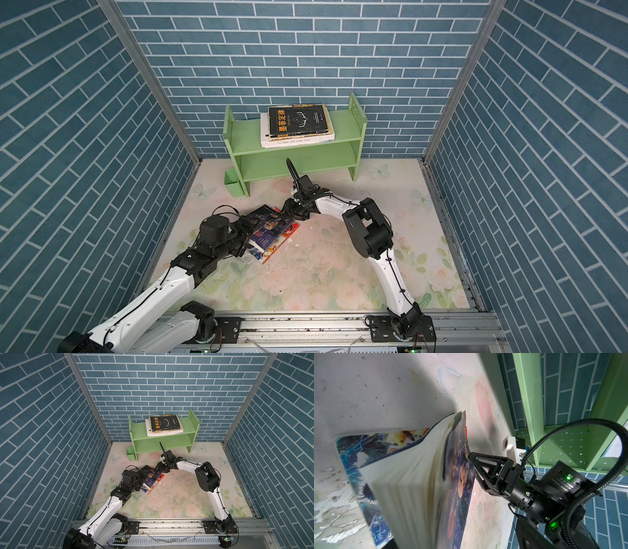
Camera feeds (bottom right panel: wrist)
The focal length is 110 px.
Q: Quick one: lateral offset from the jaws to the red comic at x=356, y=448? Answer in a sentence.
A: To be in line with the red comic at x=356, y=448, the fingertips should slide 0.117 m to the left.
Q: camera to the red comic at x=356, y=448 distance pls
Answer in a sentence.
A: As far as I can tell, the red comic at x=356, y=448 is 0.116 m from the camera.
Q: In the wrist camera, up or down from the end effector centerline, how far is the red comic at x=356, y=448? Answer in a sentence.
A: Looking through the wrist camera, the vertical separation between the gripper's forward line and the red comic at x=356, y=448 is 0.045 m up.
